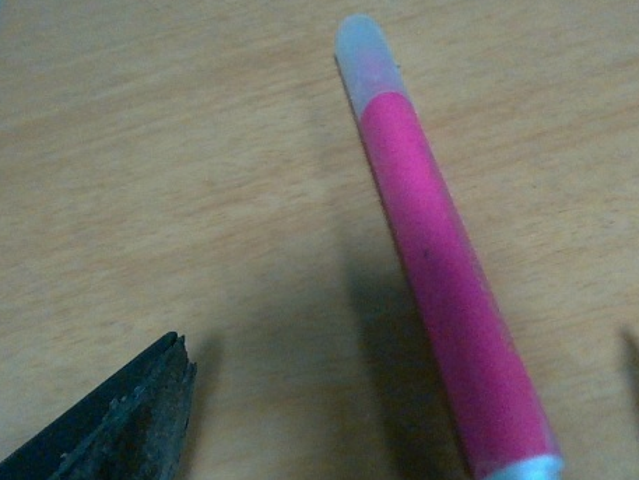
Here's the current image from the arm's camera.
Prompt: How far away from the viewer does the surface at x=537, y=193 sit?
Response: 13.2 cm

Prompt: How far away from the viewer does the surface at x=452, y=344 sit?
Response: 10.4 cm

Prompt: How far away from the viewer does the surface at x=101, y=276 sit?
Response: 14.2 cm

